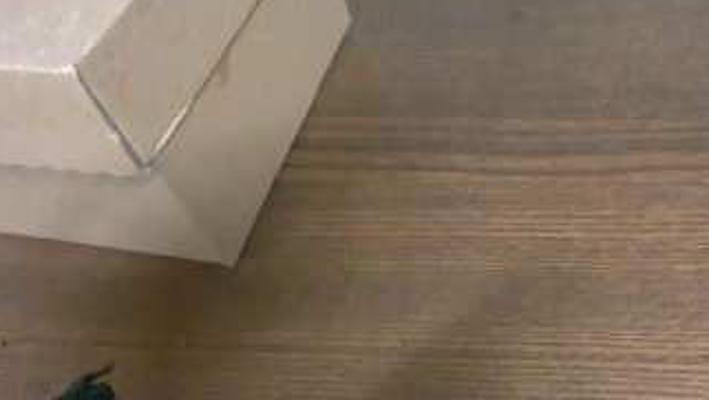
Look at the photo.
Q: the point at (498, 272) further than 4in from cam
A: yes
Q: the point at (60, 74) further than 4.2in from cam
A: yes
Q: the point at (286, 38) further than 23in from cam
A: no
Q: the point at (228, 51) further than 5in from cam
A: yes
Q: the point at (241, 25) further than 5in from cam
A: yes
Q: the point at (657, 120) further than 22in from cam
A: no
